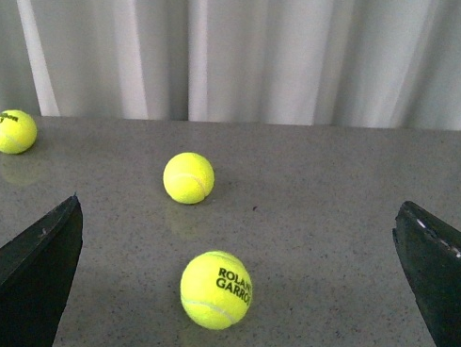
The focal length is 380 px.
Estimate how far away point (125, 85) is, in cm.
68.0
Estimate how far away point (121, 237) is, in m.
0.451
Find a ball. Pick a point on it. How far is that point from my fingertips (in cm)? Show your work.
Where the fingertips would meet: at (231, 209), depth ≈ 10.0 cm
Ball: at (216, 290), depth ≈ 32.9 cm
Ahead = object depth - fingertip depth = 32.9 - 10.0 = 22.9 cm
Right of the fingertips ≈ 0.5 cm
Down from the fingertips ≈ 12.3 cm
Distance = sqrt(ahead^2 + right^2 + down^2) = sqrt(22.9^2 + 0.5^2 + 12.3^2) = 26.0 cm
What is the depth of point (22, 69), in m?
0.691
